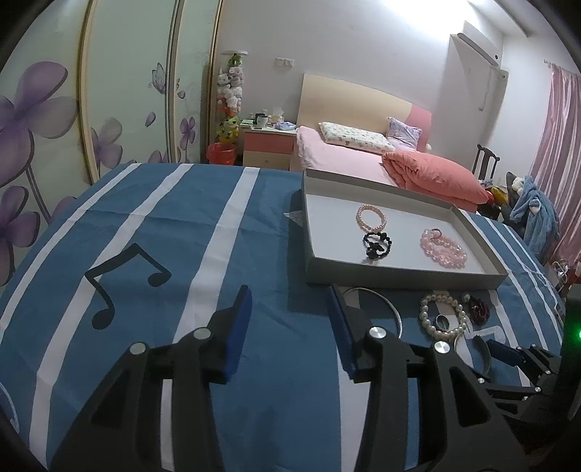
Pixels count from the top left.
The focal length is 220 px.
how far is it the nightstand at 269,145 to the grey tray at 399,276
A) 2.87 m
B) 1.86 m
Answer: B
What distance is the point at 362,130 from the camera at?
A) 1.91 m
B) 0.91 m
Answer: A
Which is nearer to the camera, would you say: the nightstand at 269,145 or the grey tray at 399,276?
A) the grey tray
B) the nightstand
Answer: A
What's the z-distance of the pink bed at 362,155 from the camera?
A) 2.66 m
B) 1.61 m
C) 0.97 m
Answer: B
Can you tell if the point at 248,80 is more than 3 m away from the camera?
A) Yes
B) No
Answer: B
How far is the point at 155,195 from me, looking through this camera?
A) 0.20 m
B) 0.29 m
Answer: B
